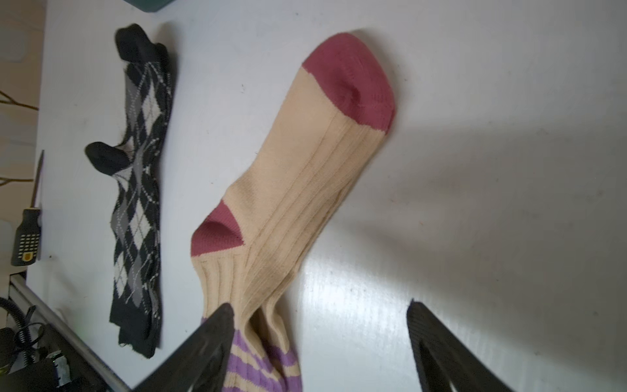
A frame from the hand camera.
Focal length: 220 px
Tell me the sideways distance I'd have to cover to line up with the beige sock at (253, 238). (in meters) 0.052 meters left
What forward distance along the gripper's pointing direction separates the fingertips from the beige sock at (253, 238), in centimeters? approximately 7.8 centimeters
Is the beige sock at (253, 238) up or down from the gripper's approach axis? down
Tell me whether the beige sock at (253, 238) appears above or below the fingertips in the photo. above
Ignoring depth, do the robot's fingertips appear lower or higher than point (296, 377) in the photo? higher
